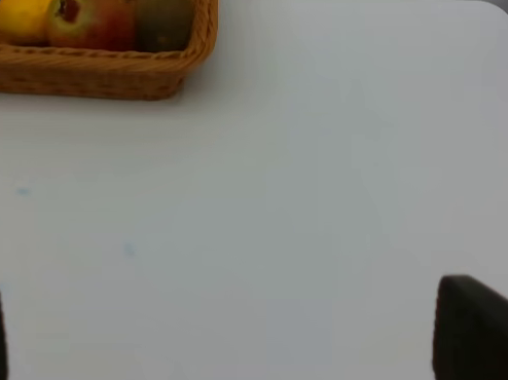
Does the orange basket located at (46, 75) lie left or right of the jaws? left
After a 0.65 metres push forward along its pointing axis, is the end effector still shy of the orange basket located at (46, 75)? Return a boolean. false
